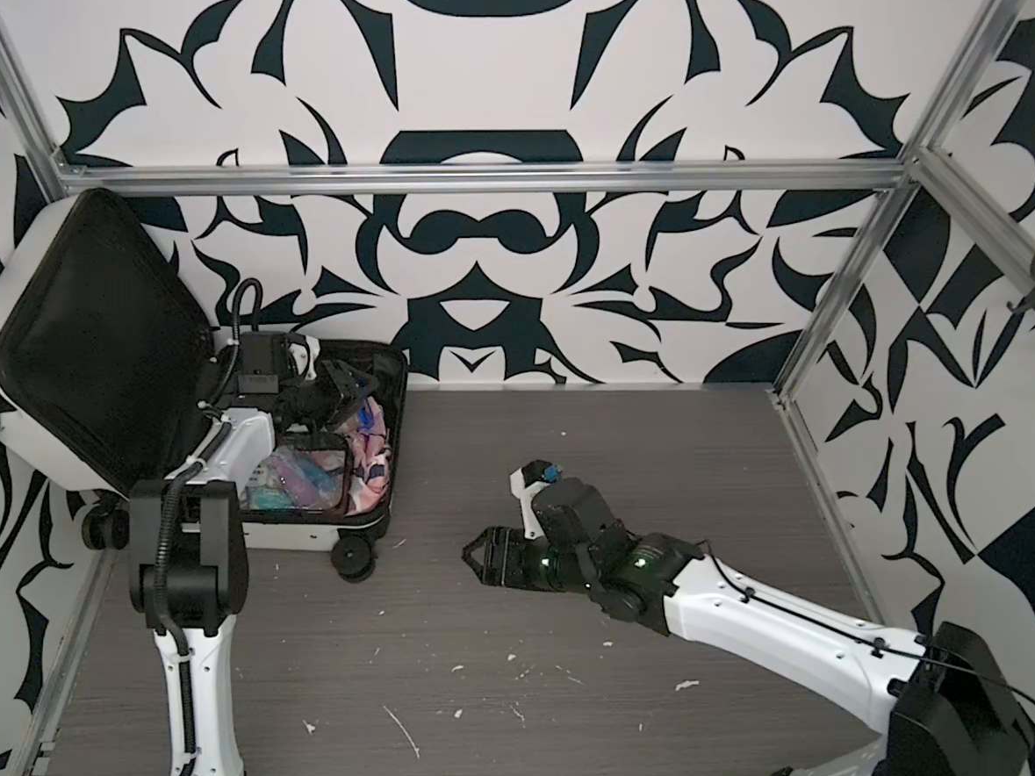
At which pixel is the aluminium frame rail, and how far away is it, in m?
(870, 175), 0.971 m
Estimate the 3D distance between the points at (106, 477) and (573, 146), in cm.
78.6
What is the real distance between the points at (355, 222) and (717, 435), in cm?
74.3
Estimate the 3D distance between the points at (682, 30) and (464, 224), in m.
0.38
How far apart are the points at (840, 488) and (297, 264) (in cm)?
99.2
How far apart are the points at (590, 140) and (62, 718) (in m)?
1.07
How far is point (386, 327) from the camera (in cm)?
118.1
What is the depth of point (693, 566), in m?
0.58
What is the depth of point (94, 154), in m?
0.95
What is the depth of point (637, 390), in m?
1.26
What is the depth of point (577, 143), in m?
0.94
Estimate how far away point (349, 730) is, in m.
0.85
